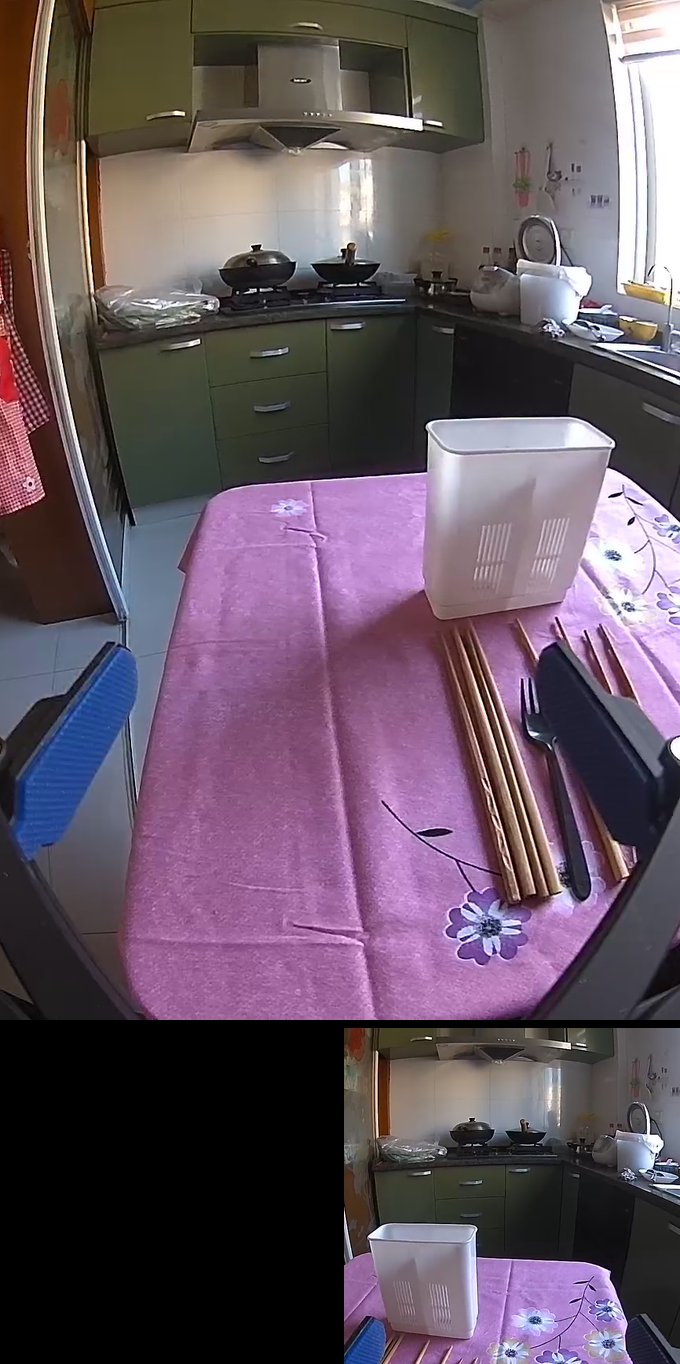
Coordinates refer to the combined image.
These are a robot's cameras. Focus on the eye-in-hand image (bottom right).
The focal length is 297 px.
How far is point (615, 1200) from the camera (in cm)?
129.8
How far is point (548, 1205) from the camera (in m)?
2.044
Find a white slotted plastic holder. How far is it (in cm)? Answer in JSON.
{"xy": [428, 1279], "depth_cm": 37.8}
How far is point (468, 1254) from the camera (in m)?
0.365
